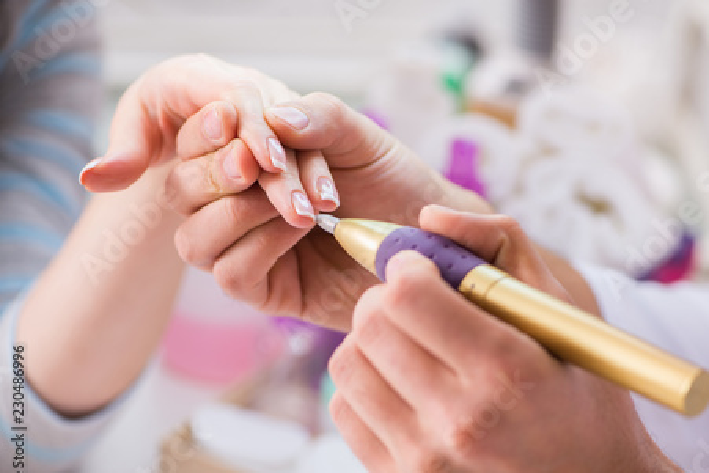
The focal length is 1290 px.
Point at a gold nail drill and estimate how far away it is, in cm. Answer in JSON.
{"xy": [535, 315], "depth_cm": 45.5}
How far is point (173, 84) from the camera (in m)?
0.603
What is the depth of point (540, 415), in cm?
45.6
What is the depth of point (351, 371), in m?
0.478
